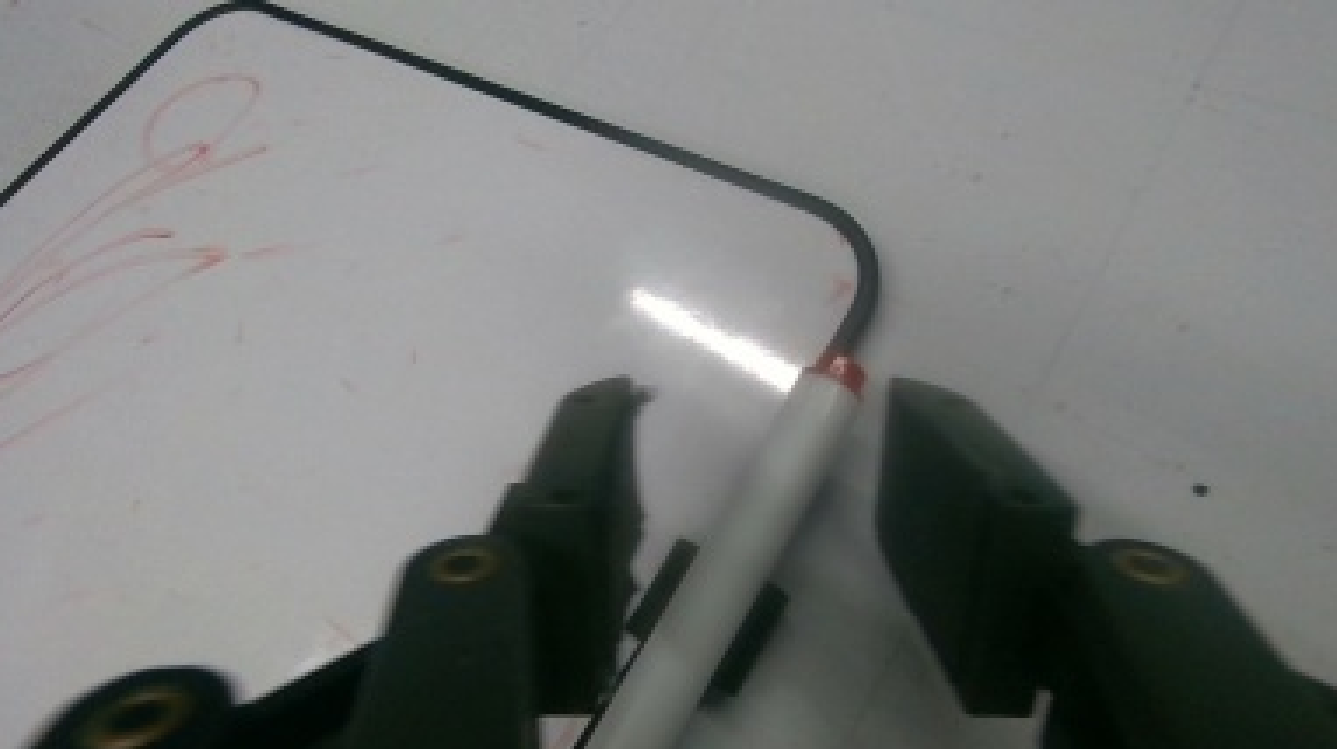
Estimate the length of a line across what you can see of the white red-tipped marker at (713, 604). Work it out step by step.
Real size ≈ 1.0 cm
Endpoints: (679, 585), (744, 621)
Apparent size = √((744 − 679)² + (621 − 585)²) = 74 px
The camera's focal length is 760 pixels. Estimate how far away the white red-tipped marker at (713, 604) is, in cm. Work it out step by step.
Distance = focal length × real size ÷ apparent size = 760 × 1.0 ÷ 74 = 10.3 cm
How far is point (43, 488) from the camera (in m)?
0.15
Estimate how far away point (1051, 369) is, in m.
0.12
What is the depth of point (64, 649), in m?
0.13
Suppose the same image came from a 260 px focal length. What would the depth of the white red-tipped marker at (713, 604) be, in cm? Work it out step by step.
Distance = focal length × real size ÷ apparent size = 260 × 1.0 ÷ 74 = 3.5 cm
